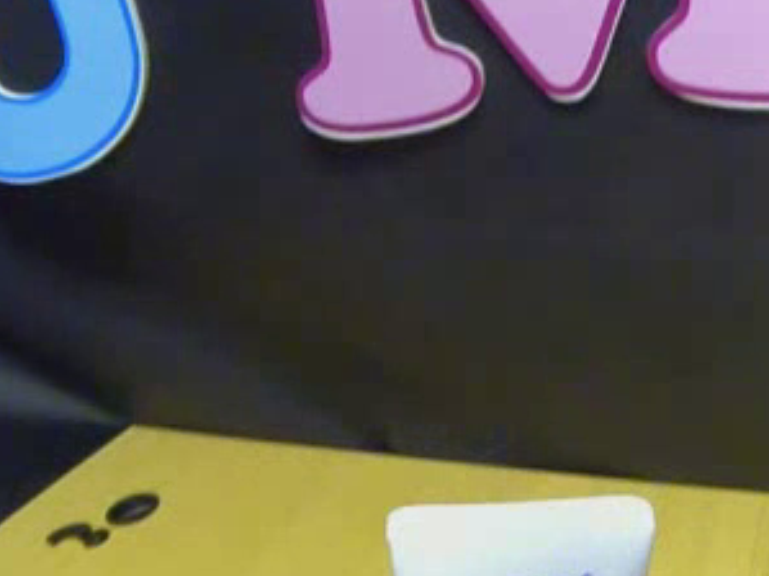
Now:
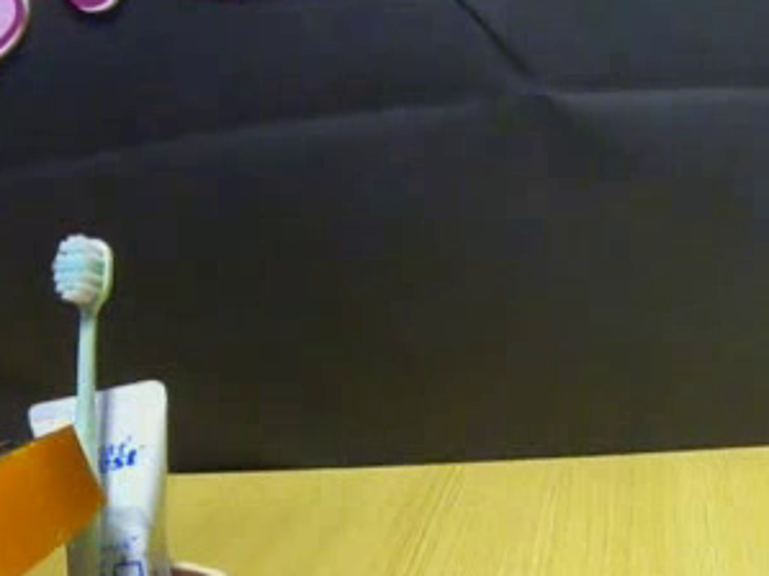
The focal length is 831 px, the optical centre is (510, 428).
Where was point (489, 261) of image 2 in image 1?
out of view
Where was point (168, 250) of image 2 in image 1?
[597, 311]
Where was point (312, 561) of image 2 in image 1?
out of view
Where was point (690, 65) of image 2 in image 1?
out of view
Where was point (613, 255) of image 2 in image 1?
out of view
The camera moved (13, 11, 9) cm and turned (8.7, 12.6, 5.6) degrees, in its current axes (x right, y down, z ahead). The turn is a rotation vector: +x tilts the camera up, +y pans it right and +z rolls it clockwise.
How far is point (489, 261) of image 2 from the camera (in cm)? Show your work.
Same point in image 1: out of view, so can't triangulate
Depth by eye ≈ 42.6 cm
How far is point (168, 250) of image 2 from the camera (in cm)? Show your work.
Same point in image 1: (597, 311)
Lens distortion: too large to triangulate
Depth by eye ≈ 43.4 cm
